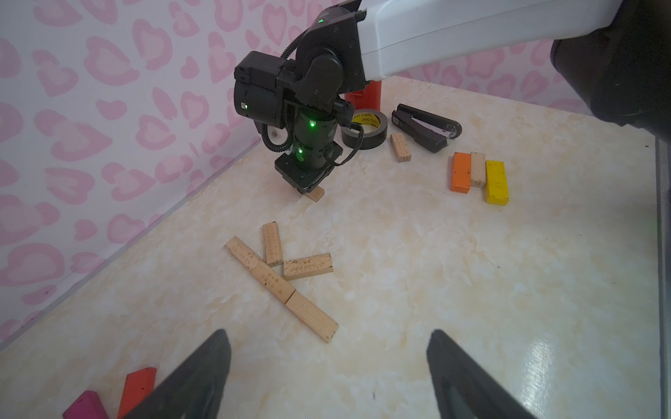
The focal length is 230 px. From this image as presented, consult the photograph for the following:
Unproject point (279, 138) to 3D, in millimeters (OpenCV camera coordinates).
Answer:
(-66, -87, 315)

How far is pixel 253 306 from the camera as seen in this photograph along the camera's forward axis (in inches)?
13.68

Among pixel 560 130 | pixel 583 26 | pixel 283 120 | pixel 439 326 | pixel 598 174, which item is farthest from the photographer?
pixel 560 130

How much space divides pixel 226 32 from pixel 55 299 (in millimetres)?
549

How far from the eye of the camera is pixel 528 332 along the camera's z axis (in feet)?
0.944

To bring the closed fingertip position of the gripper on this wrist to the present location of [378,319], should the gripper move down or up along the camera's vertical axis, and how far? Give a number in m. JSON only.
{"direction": "down", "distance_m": 0.091}

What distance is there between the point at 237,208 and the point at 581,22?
481mm

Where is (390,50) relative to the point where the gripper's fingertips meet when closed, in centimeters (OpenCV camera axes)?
(5.3, -17.6, 10.4)

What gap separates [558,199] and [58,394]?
785mm

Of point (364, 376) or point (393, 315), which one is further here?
point (393, 315)

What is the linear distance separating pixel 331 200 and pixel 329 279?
0.477ft

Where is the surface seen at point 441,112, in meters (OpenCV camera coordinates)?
(0.274, -0.216, 0.570)

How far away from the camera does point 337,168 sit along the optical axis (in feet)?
1.636

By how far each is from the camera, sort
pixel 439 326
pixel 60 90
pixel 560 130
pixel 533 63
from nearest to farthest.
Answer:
pixel 439 326 → pixel 60 90 → pixel 560 130 → pixel 533 63

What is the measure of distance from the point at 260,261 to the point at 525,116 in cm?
62.7

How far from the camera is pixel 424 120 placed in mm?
505

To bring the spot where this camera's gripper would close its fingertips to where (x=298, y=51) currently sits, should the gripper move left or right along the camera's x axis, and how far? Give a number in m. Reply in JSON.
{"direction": "left", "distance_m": 0.028}

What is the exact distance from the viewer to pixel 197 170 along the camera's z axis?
52.5 centimetres

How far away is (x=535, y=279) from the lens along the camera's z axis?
0.322m

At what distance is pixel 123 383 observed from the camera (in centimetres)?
30.8

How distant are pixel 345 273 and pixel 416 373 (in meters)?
0.144

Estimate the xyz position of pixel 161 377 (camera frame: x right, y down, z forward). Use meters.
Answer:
(-0.218, 0.208, 0.307)

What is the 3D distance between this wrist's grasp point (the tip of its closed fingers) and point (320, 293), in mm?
261

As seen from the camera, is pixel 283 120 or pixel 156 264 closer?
pixel 283 120

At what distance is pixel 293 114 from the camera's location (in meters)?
0.268

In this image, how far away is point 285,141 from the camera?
1.009ft

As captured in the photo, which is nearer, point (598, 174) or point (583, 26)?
point (583, 26)
